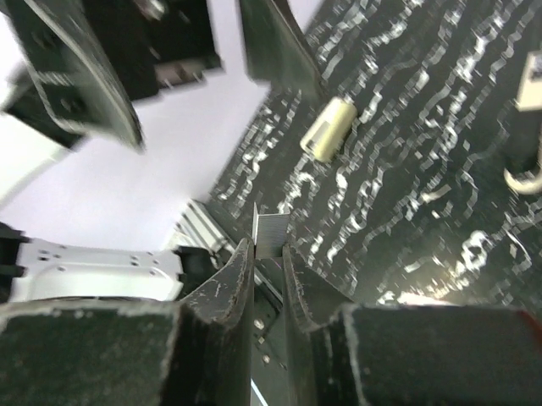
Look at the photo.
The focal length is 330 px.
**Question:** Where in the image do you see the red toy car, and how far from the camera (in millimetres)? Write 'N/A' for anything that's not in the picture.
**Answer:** N/A

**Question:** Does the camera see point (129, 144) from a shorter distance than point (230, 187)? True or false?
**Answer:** true

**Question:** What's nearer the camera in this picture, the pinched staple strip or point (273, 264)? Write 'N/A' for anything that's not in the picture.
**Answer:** the pinched staple strip

